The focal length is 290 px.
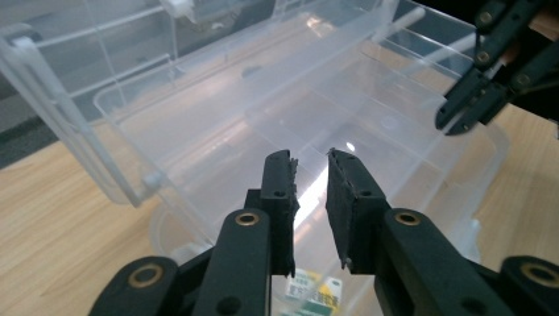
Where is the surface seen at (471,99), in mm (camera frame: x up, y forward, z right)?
(37, 178, 120)

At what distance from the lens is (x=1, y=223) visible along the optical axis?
30.7 centimetres

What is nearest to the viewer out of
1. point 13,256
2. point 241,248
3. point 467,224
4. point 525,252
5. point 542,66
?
point 241,248

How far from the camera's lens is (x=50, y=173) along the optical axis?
0.349m

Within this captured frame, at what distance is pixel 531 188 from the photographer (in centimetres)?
37.4

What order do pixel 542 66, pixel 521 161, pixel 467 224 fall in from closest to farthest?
pixel 542 66 → pixel 467 224 → pixel 521 161

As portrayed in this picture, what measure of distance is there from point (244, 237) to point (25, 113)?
156.1cm

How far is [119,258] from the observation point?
290mm

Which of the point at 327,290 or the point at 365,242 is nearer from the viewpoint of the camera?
the point at 365,242

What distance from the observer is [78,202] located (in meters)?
0.327

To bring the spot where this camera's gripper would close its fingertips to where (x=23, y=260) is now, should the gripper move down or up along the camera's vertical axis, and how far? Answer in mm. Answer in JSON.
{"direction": "down", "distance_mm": 95}

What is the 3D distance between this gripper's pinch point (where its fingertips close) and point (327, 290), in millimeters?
166

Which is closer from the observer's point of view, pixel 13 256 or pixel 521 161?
pixel 13 256

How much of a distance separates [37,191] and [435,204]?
1.558 ft

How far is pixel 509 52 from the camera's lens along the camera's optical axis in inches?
6.81

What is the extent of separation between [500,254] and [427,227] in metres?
0.341

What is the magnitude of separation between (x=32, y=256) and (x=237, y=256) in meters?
0.343

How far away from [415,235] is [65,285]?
33.4 cm

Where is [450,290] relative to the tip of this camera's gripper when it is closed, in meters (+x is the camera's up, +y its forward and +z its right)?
(-0.015, -0.066, 0.019)

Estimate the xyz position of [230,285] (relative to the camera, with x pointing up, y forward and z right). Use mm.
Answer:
(-22, 50, -9)

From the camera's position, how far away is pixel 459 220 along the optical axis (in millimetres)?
245

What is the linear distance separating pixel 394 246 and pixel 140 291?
0.050 metres

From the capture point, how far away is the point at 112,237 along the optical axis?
30.4cm

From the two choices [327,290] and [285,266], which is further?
[327,290]

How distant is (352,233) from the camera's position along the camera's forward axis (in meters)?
0.077

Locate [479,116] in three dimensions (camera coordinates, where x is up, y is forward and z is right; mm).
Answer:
(26, 175, 123)

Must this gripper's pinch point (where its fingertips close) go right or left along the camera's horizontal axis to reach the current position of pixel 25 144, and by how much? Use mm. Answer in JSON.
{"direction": "left", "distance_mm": 1024}
